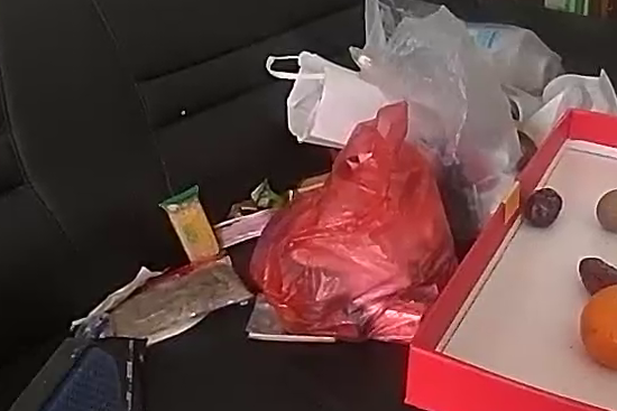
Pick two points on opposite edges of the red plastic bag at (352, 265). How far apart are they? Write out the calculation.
True size ≈ 23.9 cm
Endpoints: (294, 331), (434, 175)
Apparent size = √((434 - 294)² + (331 - 175)²) = 210 px
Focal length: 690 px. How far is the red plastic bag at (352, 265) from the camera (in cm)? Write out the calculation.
Depth = focal length · true size / apparent size = 690 · 23.9 / 210 = 78.5 cm
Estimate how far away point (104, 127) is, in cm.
87.9
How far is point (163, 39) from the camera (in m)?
0.963
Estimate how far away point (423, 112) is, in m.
0.868
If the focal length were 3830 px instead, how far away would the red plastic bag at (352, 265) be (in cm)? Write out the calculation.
Depth = focal length · true size / apparent size = 3830 · 23.9 / 210 = 435.9 cm
